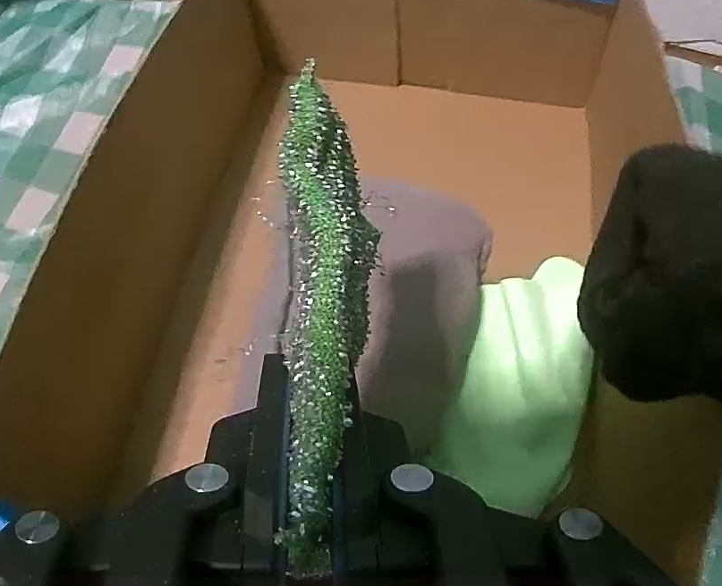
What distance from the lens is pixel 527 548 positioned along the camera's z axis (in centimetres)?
7.5

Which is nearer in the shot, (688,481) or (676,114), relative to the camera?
(688,481)

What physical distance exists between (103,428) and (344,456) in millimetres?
175

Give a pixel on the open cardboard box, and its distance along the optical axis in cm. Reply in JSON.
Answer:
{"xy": [430, 40], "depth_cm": 30.1}

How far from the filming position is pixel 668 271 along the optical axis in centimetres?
9.3

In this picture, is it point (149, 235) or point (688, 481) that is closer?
point (688, 481)

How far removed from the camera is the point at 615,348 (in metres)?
0.109

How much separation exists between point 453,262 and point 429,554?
189 millimetres

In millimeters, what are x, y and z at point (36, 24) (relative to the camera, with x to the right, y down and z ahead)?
(-273, -223, 365)

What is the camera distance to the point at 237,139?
0.322 m

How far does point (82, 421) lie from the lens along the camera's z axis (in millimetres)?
207

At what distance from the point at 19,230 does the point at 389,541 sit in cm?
33.8

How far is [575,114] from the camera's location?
0.323m

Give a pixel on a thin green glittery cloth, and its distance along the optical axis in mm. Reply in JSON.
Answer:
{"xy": [326, 252], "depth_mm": 103}

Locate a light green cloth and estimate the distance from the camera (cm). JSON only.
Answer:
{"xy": [528, 369], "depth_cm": 25.1}

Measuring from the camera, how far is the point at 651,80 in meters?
0.208

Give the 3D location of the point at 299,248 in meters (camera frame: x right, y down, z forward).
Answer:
(-0.012, -0.009, 0.108)

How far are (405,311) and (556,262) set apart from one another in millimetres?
97

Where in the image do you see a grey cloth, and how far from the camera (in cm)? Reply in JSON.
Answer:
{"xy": [426, 268], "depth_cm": 24.8}

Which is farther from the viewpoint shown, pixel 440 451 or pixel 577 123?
pixel 577 123

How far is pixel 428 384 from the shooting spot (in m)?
0.240
